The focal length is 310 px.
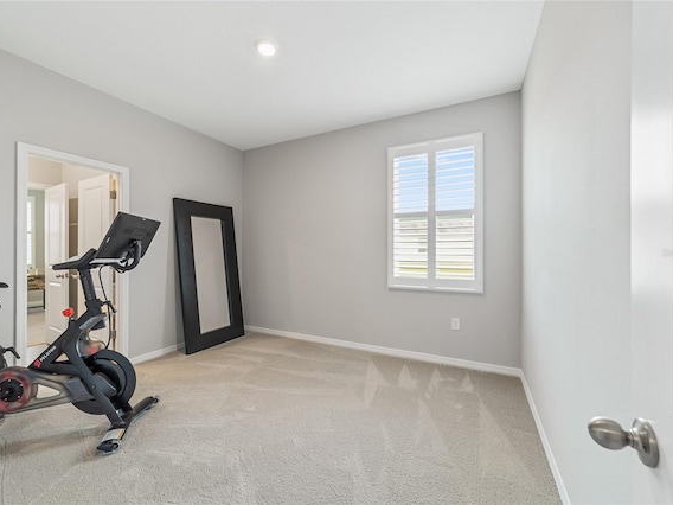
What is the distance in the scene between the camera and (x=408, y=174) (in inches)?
140

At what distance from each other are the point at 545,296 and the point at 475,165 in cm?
171

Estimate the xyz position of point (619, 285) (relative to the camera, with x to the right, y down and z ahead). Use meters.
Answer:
(0.84, 0.10, 0.96)

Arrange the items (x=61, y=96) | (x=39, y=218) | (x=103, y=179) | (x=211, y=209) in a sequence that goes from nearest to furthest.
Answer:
(x=61, y=96)
(x=103, y=179)
(x=211, y=209)
(x=39, y=218)

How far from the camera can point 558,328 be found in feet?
5.33

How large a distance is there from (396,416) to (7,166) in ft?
11.7

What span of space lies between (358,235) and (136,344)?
2762mm

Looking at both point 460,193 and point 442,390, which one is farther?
point 460,193

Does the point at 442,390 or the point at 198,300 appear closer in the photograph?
the point at 442,390

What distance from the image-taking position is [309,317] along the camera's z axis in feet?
13.7

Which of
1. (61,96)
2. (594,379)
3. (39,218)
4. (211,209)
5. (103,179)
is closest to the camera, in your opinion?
(594,379)

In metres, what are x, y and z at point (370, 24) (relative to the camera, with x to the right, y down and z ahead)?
(0.23, -1.55, 2.12)

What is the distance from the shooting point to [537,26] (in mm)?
2180

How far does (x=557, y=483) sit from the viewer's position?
165cm

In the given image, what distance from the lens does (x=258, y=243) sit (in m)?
4.58

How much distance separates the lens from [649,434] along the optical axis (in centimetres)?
49

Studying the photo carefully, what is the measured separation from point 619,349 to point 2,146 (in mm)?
3854

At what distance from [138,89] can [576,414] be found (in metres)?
3.98

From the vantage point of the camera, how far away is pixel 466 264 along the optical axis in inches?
129

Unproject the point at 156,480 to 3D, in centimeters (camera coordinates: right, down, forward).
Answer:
(-97, 122, 163)

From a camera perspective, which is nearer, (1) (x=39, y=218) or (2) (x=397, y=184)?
(2) (x=397, y=184)

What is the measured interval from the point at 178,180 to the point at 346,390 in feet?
10.0

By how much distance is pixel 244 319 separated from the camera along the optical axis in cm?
470
